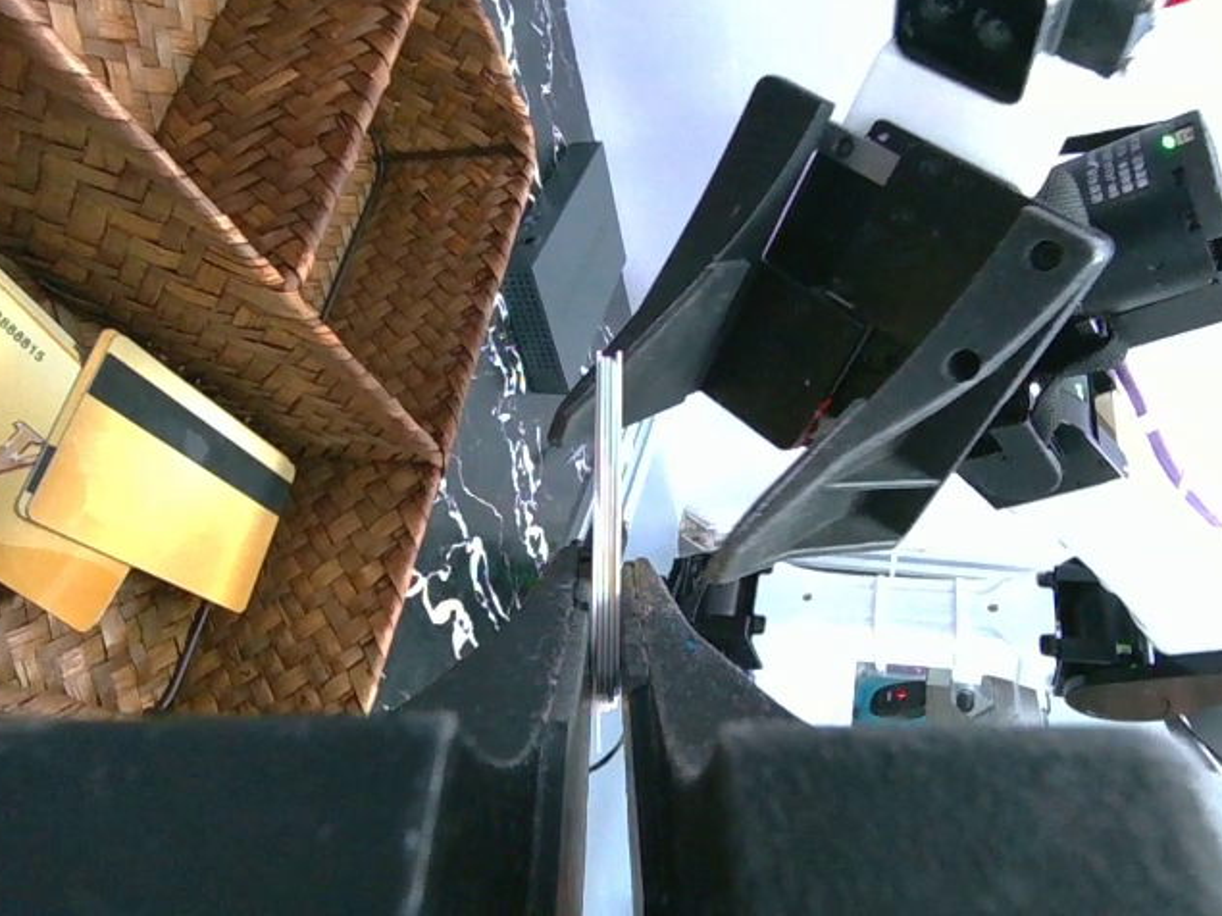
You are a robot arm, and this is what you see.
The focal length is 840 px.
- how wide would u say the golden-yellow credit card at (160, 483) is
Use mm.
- 53 mm
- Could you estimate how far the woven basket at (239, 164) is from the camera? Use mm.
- 241 mm
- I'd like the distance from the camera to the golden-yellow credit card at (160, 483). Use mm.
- 236 mm
